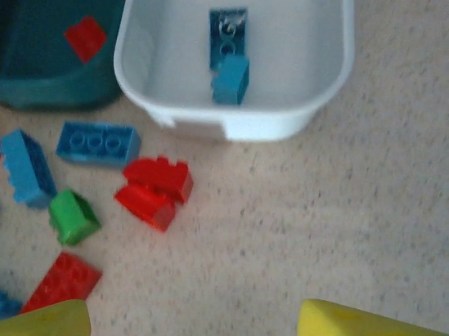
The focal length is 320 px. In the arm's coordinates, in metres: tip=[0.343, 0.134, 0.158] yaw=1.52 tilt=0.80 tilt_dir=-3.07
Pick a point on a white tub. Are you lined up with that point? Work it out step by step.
White tub: pixel (298, 38)
Going straight down, the gripper lands at: (219, 309)
Gap right in the picture ≈ 0.080 m
Gap up in the picture ≈ 0.229 m
Picture right, in the arm's axes = (cos(yaw), sin(yaw)) = (cos(1.52), sin(1.52)) = (0.051, 0.999)
Picture up, in the arm's axes = (-sin(yaw), cos(yaw)) = (-0.999, 0.051)
Move = gap right × picture right + gap up × picture up = 0.080 × (0.051, 0.999) + 0.229 × (-0.999, 0.051) = (-0.225, 0.092) m
Goal = tip + move = (0.343, 0.134) + (-0.225, 0.092) = (0.118, 0.226) m
Distance to move = √((-0.225)² + 0.092²) = 0.243 m
Lined up (within 0.02 m)? 0.243 ≥ 0.02, so no
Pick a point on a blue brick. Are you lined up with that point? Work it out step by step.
Blue brick: pixel (92, 144)
Going straight down, the gripper lands at: (219, 309)
Gap right in the picture ≈ -0.100 m
Gap up in the picture ≈ 0.131 m
Picture right, in the arm's axes = (cos(yaw), sin(yaw)) = (cos(1.52), sin(1.52)) = (0.051, 0.999)
Picture up, in the arm's axes = (-sin(yaw), cos(yaw)) = (-0.999, 0.051)
Move = gap right × picture right + gap up × picture up = -0.100 × (0.051, 0.999) + 0.131 × (-0.999, 0.051) = (-0.136, -0.093) m
Goal = tip + move = (0.343, 0.134) + (-0.136, -0.093) = (0.207, 0.041) m
Distance to move = √((-0.136)² + (-0.093)²) = 0.165 m
Lined up (within 0.02 m)? 0.165 ≥ 0.02, so no
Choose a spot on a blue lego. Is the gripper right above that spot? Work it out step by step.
Blue lego: pixel (32, 181)
Going straight down, the gripper lands at: (219, 309)
Gap right in the picture ≈ -0.141 m
Gap up in the picture ≈ 0.096 m
Picture right, in the arm's axes = (cos(yaw), sin(yaw)) = (cos(1.52), sin(1.52)) = (0.051, 0.999)
Picture up, in the arm's axes = (-sin(yaw), cos(yaw)) = (-0.999, 0.051)
Move = gap right × picture right + gap up × picture up = -0.141 × (0.051, 0.999) + 0.096 × (-0.999, 0.051) = (-0.103, -0.136) m
Goal = tip + move = (0.343, 0.134) + (-0.103, -0.136) = (0.240, -0.002) m
Distance to move = √((-0.103)² + (-0.136)²) = 0.171 m
Lined up (within 0.02 m)? 0.171 ≥ 0.02, so no
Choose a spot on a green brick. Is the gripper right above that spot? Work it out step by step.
Green brick: pixel (74, 218)
Going straight down, the gripper lands at: (219, 309)
Gap right in the picture ≈ -0.103 m
Gap up in the picture ≈ 0.065 m
Picture right, in the arm's axes = (cos(yaw), sin(yaw)) = (cos(1.52), sin(1.52)) = (0.051, 0.999)
Picture up, in the arm's axes = (-sin(yaw), cos(yaw)) = (-0.999, 0.051)
Move = gap right × picture right + gap up × picture up = -0.103 × (0.051, 0.999) + 0.065 × (-0.999, 0.051) = (-0.070, -0.100) m
Goal = tip + move = (0.343, 0.134) + (-0.070, -0.100) = (0.273, 0.034) m
Distance to move = √((-0.070)² + (-0.100)²) = 0.122 m
Lined up (within 0.02 m)? 0.122 ≥ 0.02, so no
